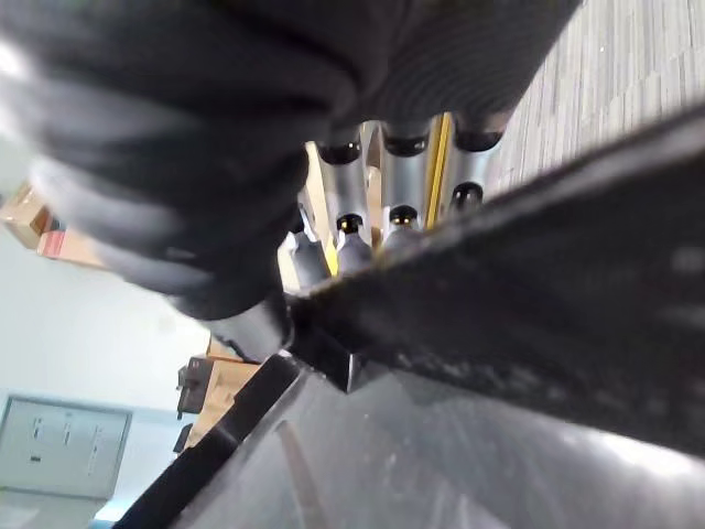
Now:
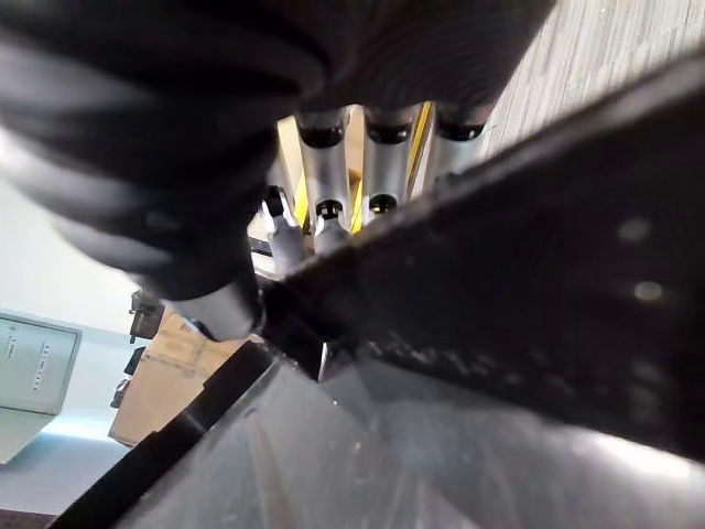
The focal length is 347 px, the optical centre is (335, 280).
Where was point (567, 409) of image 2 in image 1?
on the gripper
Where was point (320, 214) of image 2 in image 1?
moved
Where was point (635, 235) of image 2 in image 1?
on the gripper
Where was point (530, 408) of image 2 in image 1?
on the gripper
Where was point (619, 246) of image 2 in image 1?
on the gripper
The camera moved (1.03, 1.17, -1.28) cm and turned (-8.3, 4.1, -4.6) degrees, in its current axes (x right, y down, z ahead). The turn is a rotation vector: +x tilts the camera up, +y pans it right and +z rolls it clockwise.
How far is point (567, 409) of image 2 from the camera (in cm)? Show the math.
In image 1: it moves with the camera, so can't triangulate
Depth by eye ~ 6.5 cm
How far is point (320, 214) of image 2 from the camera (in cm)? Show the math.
In image 1: it moved, so can't triangulate
Depth by eye ~ 13.7 cm
